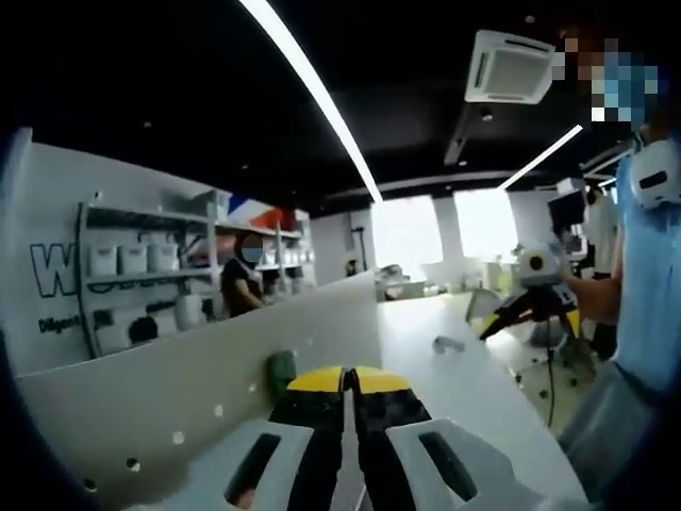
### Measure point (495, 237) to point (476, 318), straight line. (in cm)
494.6 cm

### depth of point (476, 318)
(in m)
0.992 m

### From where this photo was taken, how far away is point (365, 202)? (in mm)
5654 mm

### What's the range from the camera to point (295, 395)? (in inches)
3.1 in

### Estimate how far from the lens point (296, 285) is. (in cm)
428.8 cm

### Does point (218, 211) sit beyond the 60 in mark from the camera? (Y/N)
Y

